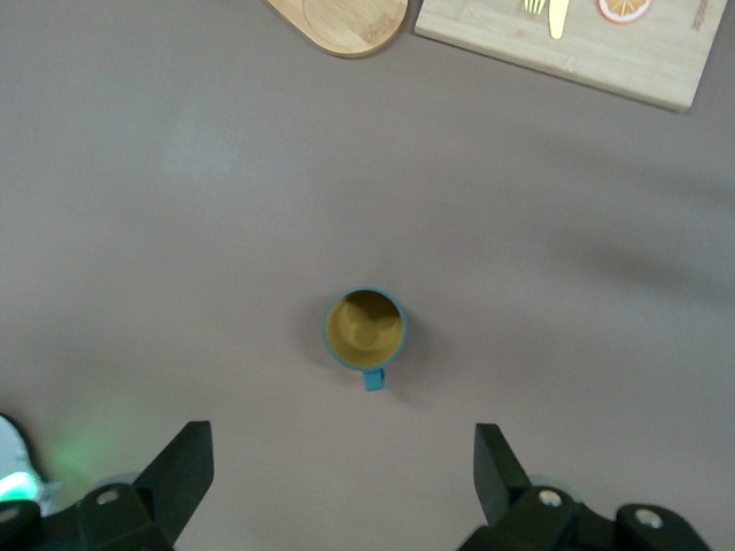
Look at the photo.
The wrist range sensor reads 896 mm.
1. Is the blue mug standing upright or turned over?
The mug is standing upright.
2. Forward gap along the tool axis between gripper tips and the cup @ column 365, row 328?
35cm.
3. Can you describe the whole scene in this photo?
A blue mug with a yellow inside sits near the middle of a plain grey surface. Two pale wooden boards are partly visible at the top, one showing a fork, a knife and a citrus slice. Black gripper fingers and a green glow appear along the bottom.
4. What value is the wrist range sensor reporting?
896 mm
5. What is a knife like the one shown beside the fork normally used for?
It is normally used for cutting or spreading food.
